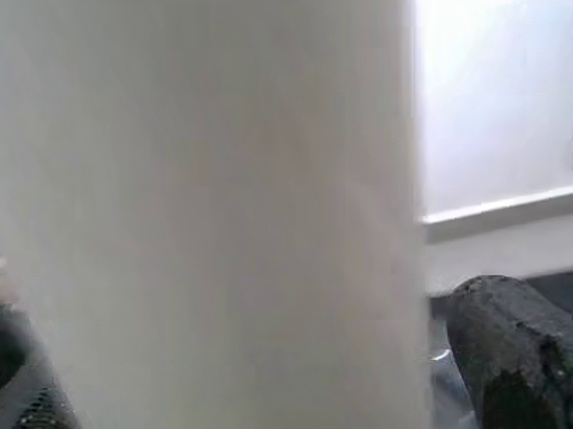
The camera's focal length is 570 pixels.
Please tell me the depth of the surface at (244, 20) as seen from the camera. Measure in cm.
4.4 cm
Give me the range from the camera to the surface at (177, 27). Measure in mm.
45 mm
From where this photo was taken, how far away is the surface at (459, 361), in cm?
9.2 cm
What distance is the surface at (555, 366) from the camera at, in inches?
2.6 in
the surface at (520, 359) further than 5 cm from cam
yes
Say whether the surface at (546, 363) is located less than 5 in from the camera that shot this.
yes
